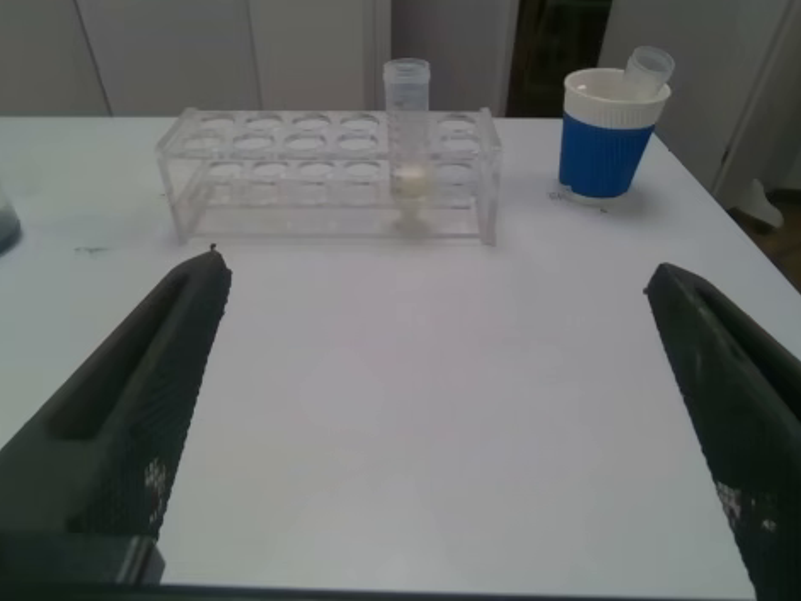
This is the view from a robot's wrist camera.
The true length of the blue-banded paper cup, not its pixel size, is 10.2 centimetres.
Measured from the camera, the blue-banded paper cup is 40.5 centimetres away.
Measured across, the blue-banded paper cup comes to 6.3 centimetres.
